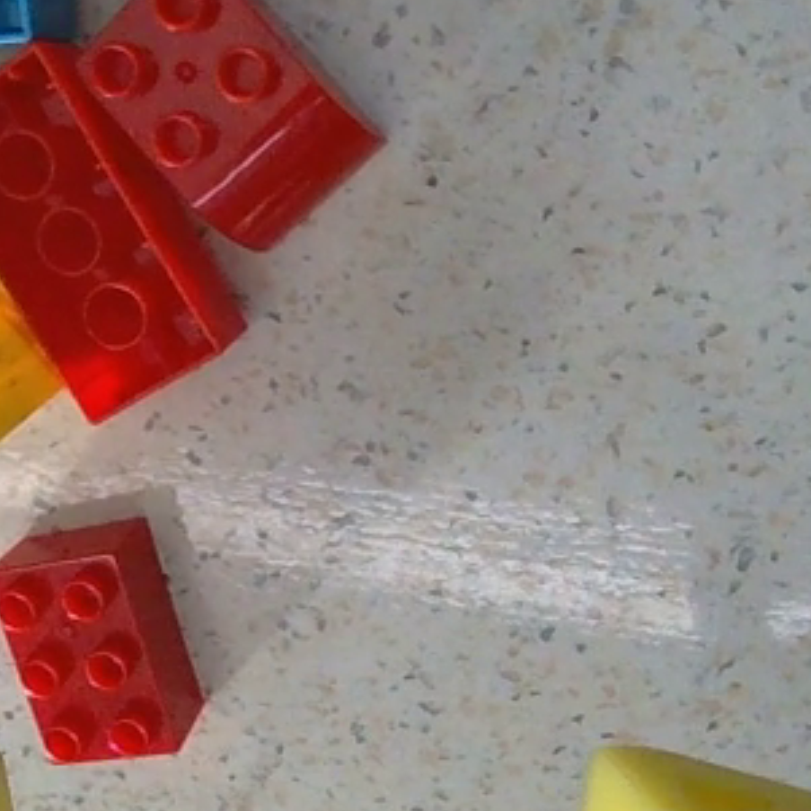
### Hey, quick question: would the small red brick located at x=92, y=637 be narrow enough for the gripper if the fingers open to 2 cm?
no

### which direction does the small red brick located at x=92, y=637 have to move sideways to be centered in the pic?
right

